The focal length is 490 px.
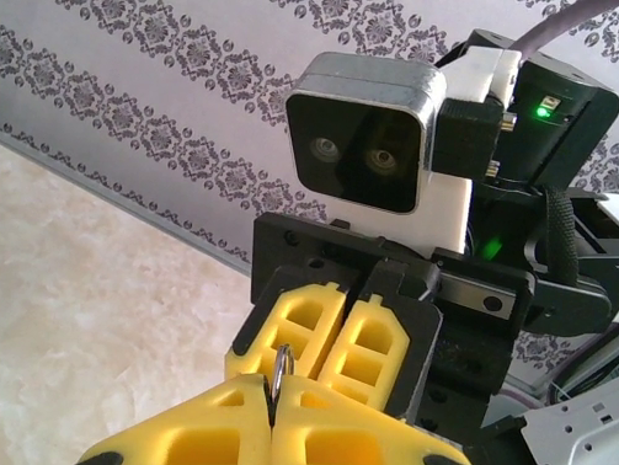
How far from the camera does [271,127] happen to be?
640 millimetres

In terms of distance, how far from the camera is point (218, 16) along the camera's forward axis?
1.880ft

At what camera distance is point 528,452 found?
0.439 meters

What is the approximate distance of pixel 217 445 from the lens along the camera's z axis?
7.2 cm

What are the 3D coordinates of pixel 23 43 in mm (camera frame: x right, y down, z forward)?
(-379, -251, 605)

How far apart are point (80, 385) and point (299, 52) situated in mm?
440

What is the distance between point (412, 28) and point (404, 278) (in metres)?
0.486

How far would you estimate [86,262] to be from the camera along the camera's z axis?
1.705 ft

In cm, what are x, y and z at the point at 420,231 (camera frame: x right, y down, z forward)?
(4.0, 0.0, 18.0)

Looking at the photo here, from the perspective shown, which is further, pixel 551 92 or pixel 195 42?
pixel 195 42

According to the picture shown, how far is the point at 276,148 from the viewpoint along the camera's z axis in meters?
0.654

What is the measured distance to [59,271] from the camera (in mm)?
491

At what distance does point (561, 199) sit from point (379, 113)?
127 millimetres

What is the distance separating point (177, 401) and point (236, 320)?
142mm

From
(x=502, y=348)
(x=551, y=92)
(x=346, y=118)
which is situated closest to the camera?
(x=346, y=118)

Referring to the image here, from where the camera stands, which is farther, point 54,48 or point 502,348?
point 54,48

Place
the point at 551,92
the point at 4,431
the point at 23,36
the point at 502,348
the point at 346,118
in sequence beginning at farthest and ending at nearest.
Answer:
the point at 23,36 > the point at 4,431 > the point at 551,92 > the point at 502,348 > the point at 346,118

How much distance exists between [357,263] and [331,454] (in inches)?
3.97

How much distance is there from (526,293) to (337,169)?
7.5 cm

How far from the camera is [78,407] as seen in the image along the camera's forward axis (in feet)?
1.304

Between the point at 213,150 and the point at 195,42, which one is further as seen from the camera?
the point at 213,150

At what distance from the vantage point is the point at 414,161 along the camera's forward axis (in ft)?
0.465

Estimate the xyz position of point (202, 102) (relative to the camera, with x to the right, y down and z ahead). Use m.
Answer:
(-0.142, -0.172, 0.629)
